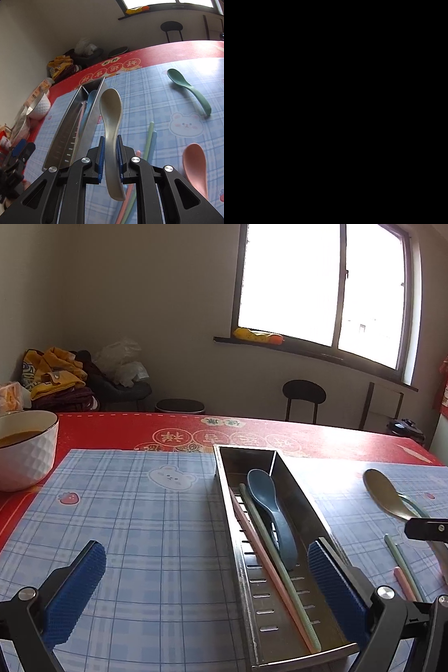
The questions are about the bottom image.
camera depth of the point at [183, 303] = 42.7 inches
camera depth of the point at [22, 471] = 9.1 inches
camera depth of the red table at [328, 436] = 23.0 inches
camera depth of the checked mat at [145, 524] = 9.4 inches
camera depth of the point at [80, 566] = 3.0 inches
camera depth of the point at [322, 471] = 15.8 inches
